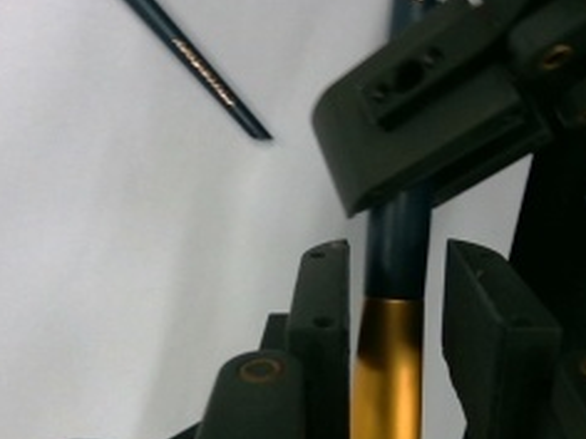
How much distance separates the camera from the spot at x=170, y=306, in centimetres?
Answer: 16.7 centimetres
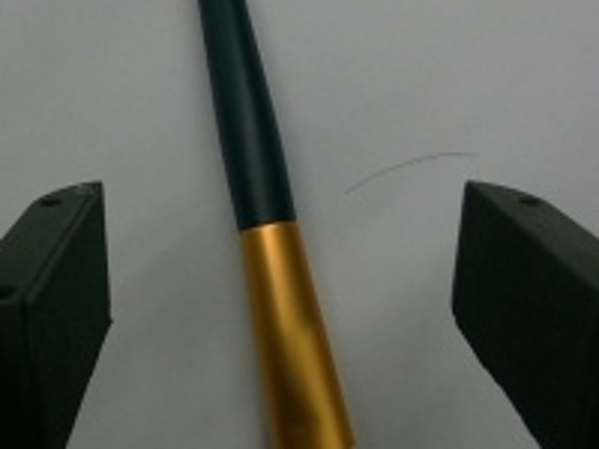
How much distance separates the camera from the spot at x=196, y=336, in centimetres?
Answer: 14.0 centimetres
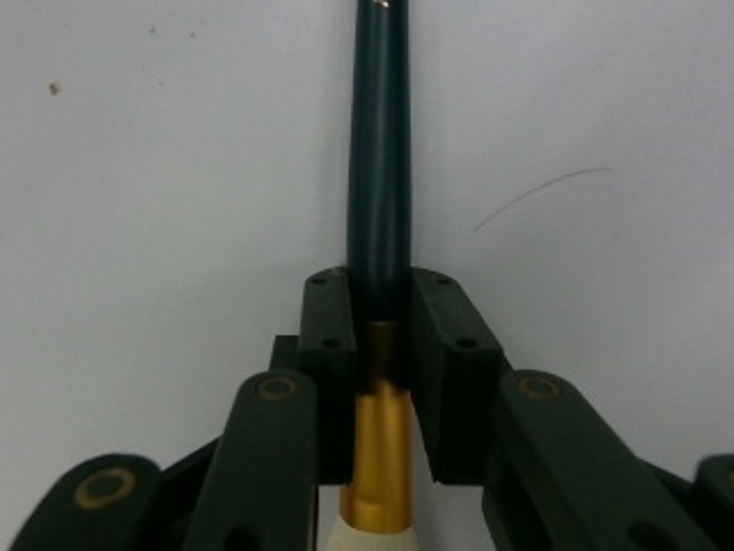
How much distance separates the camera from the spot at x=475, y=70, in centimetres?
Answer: 10.8 centimetres
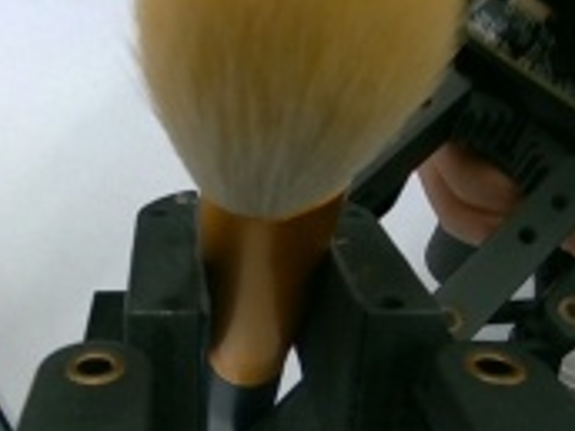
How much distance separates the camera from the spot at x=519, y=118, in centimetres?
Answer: 15.9 centimetres
